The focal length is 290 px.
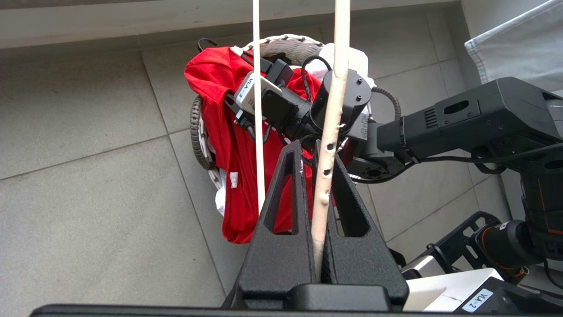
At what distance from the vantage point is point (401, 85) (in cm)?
118.1

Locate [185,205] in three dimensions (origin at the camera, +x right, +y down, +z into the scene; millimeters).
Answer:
(-260, 117, 785)

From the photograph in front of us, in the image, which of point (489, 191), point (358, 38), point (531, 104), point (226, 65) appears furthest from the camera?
point (489, 191)

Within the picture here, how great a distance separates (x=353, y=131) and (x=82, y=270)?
716 mm

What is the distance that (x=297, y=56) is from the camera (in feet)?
1.94

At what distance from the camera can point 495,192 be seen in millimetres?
1437

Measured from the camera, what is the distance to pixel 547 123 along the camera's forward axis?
0.29m

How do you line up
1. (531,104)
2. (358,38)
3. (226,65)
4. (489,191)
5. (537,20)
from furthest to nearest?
(489,191), (358,38), (537,20), (226,65), (531,104)

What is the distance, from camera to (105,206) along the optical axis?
0.70 m

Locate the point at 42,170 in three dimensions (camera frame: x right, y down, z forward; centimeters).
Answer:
(-54.9, 1.7, 65.7)

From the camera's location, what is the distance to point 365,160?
15.03 inches

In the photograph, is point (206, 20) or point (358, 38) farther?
point (358, 38)

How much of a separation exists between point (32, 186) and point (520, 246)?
1037 millimetres

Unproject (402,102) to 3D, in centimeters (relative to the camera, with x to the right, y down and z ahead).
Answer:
(50.5, -25.0, 118.4)

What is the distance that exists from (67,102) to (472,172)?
1.59 meters

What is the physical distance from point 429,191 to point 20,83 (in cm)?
138.5

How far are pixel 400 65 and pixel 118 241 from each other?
46.46 inches

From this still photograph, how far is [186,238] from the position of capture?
783mm

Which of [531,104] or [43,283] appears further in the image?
[43,283]

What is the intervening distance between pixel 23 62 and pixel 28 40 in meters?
0.11

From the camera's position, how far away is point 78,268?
0.68m

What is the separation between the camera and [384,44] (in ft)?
3.75
